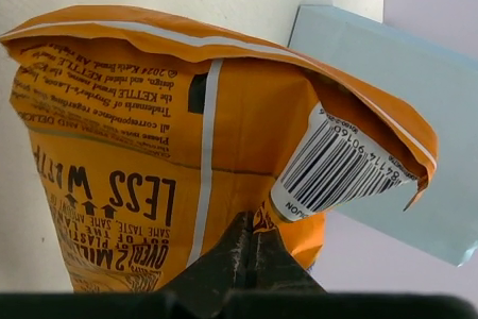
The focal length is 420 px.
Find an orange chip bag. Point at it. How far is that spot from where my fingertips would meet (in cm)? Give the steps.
Where the fingertips would meet: at (256, 223), depth ≈ 14.9 cm
Orange chip bag: at (171, 124), depth ≈ 13.2 cm
Forward = object depth - fingertip depth = 13.2 - 14.9 = -1.7 cm
Right of the fingertips ≈ -2.6 cm
Down from the fingertips ≈ -3.3 cm
Distance = √(forward² + right² + down²) = √((-1.7)² + (-2.6)² + (-3.3)²) = 4.5 cm
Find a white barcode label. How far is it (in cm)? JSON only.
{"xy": [337, 166], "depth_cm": 12.0}
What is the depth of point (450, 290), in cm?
85.1
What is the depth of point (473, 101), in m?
0.391
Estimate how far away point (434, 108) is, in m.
0.408
